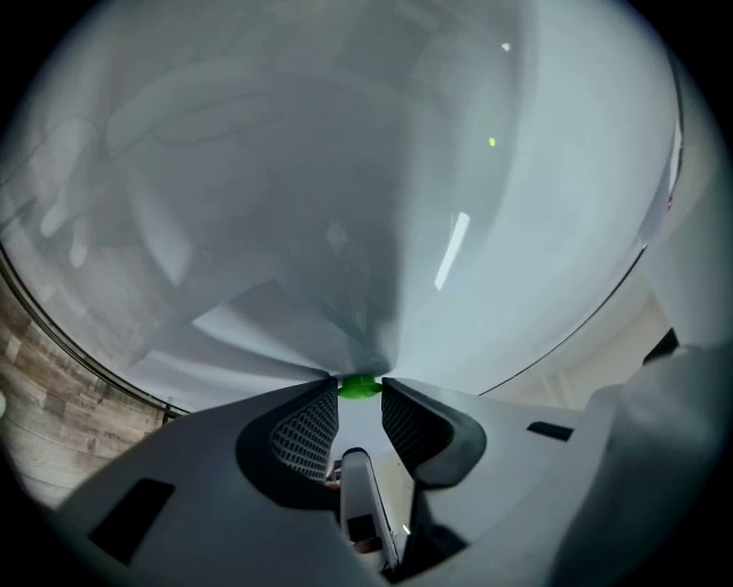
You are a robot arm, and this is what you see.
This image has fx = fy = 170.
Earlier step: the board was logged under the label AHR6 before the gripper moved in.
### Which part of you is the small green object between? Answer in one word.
Fingers

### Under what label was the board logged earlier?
The board was logged under the label AHR6.

### Estimate the distance from the camera to point 444,402.
0.068 m.

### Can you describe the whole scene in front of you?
A large, glossy whiteboard-like surface fills most of the view, with faint reflections and a bright streak of light on it. The gripper's two dark-padded fingers meet around a small green object against that surface. Wood-look flooring shows at the lower left.

### Give me the range from the camera to point 401,436.
0.085 m.

### What is the depth value of point 411,391?
0.085 m.

### Estimate depth: the small green magnet at 357,389.
0.106 m.

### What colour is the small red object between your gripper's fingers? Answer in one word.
Green

